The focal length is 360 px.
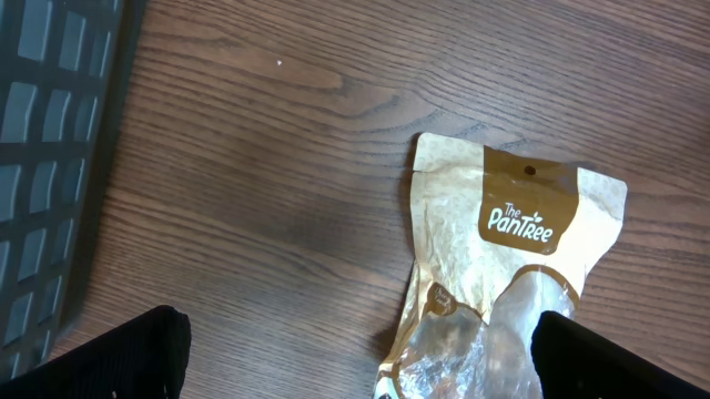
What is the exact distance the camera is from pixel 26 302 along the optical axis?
0.19 metres

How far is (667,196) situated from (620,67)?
99 millimetres

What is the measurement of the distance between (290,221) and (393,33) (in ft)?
0.48

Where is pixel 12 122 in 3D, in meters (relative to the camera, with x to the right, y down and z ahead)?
(-0.145, -0.033, 0.150)

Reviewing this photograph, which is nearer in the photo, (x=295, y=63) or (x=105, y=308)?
(x=295, y=63)

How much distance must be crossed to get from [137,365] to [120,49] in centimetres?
21.7

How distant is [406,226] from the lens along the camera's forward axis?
0.849 feet

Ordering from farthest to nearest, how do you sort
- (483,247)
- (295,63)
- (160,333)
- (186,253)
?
(186,253) > (295,63) > (483,247) > (160,333)

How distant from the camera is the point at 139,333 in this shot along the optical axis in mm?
78

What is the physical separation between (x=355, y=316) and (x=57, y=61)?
0.753 feet

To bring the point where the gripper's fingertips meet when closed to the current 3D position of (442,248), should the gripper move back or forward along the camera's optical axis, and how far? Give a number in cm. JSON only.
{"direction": "forward", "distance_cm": 13.1}

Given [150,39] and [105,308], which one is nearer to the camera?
[150,39]

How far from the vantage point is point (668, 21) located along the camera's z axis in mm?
238

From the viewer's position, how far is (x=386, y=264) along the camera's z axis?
0.26 metres

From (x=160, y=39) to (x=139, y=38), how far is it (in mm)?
14

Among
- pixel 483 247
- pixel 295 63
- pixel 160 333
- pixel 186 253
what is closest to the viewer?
pixel 160 333

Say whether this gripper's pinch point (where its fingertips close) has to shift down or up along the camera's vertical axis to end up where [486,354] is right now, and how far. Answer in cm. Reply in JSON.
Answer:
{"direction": "down", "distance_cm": 6.5}

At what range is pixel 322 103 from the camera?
0.807 ft

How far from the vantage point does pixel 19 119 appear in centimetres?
15.3

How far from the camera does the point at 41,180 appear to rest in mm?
176

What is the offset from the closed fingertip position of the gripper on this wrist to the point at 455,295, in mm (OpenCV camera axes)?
(63, 26, 133)

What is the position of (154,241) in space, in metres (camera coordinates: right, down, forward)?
(-0.147, 0.029, 0.261)

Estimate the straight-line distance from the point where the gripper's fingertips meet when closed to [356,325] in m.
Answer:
0.18

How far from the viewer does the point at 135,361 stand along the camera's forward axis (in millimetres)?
77

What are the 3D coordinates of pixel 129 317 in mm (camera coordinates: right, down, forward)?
(-172, 89, 270)

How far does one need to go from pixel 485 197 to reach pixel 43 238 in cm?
25.0

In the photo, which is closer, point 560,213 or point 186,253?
point 560,213
